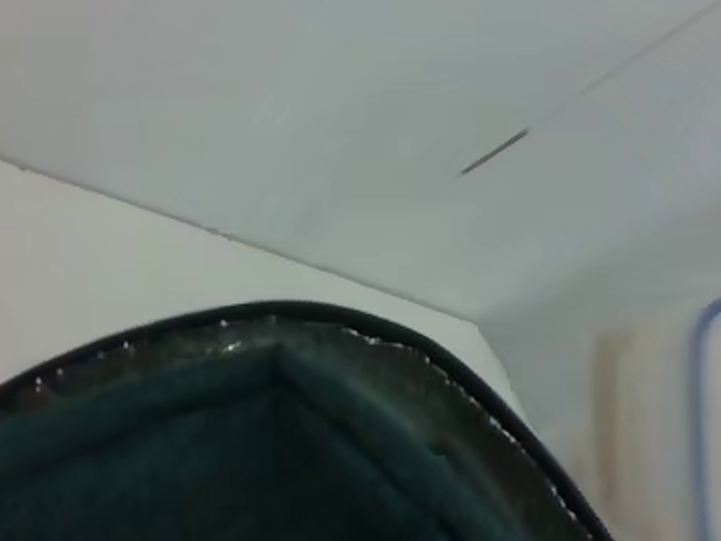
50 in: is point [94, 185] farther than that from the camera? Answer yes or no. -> No
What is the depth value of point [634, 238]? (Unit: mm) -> 913 mm
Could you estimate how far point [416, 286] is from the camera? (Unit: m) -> 0.820 m
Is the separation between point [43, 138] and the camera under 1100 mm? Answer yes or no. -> Yes
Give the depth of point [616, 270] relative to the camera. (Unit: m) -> 0.963 m
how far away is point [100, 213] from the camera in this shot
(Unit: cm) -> 54.4 cm
